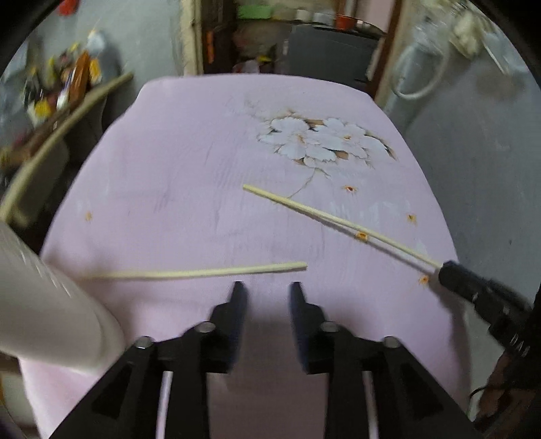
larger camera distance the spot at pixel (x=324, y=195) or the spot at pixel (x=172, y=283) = The spot at pixel (x=324, y=195).
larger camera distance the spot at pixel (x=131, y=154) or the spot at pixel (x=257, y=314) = The spot at pixel (x=131, y=154).
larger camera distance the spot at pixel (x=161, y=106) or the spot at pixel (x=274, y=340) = The spot at pixel (x=161, y=106).
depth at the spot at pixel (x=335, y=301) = 13.5 centimeters.
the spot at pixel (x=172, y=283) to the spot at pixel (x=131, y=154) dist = 18.7 centimeters.
